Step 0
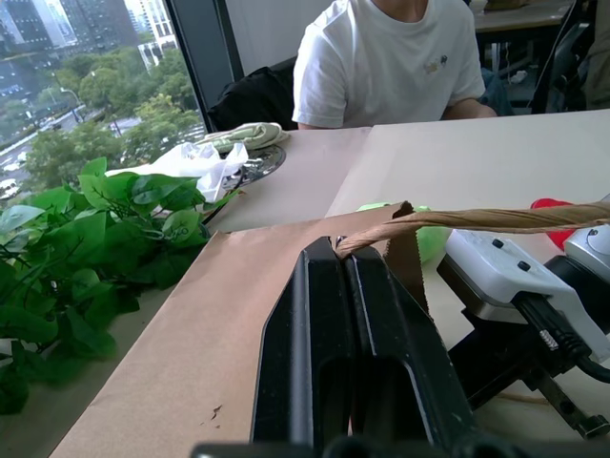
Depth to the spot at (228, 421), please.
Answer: Roughly 13.2cm.
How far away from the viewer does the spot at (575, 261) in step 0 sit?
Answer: Roughly 18.8cm.
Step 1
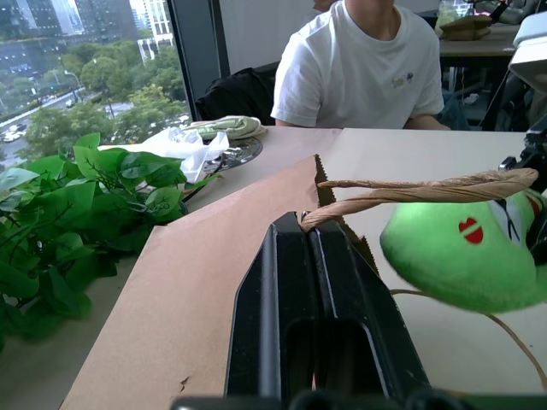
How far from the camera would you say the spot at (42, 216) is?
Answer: Roughly 32.8cm.
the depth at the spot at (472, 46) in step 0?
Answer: Roughly 87.1cm.
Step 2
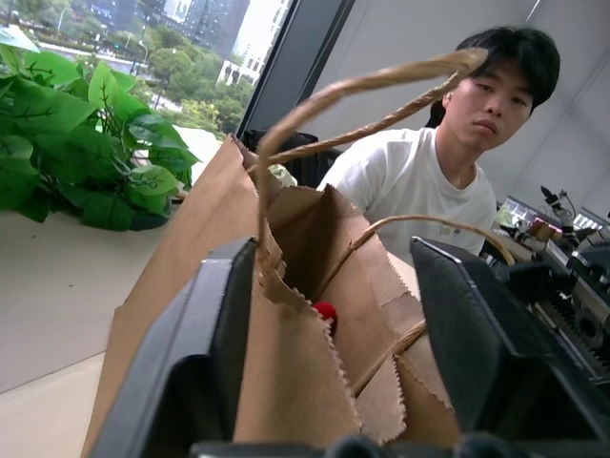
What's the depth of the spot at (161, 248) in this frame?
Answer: Roughly 23.3cm.
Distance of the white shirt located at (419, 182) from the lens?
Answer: Roughly 85.7cm.
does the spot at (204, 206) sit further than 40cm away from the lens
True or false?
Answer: False.
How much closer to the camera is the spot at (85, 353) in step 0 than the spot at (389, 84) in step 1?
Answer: 52.9cm.
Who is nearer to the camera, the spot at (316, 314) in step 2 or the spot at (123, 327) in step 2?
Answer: The spot at (316, 314) in step 2.
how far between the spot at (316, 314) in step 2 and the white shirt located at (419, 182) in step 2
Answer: Roughly 80.9cm.
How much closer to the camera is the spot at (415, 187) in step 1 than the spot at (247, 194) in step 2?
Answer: 5.0cm.
